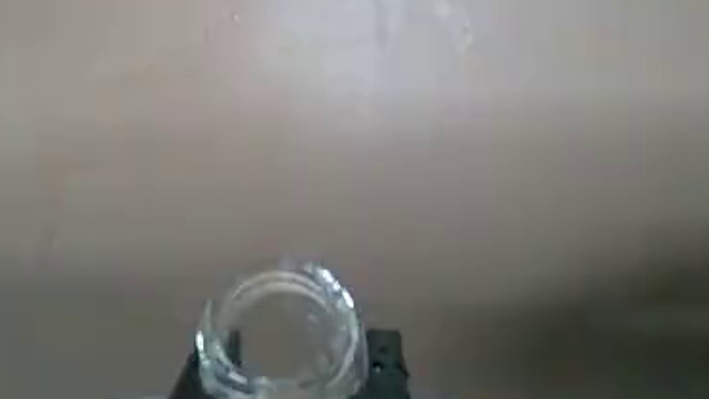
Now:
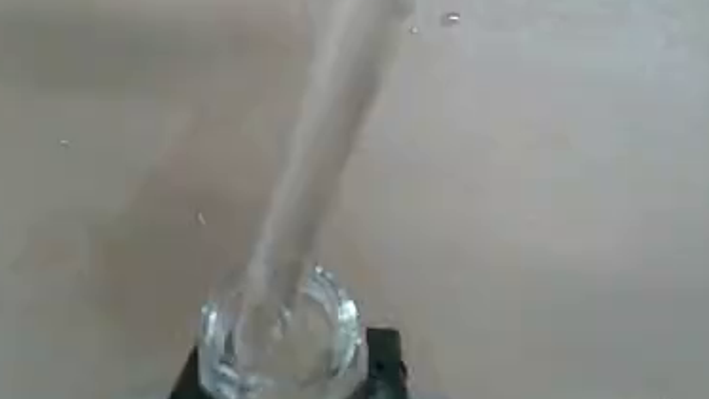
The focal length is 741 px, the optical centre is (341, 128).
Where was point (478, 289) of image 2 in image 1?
out of view
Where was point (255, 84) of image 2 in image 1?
out of view
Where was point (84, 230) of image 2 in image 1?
out of view
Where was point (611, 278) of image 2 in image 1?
out of view
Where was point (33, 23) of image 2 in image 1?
out of view
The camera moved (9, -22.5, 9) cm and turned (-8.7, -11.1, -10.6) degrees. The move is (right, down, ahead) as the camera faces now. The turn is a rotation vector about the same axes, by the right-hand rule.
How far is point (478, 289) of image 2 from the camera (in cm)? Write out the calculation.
Match in image 1: out of view, so can't triangulate
Depth by eye ≈ 28.4 cm
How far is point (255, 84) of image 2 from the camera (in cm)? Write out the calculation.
Match in image 1: out of view, so can't triangulate
Depth by eye ≈ 32.3 cm
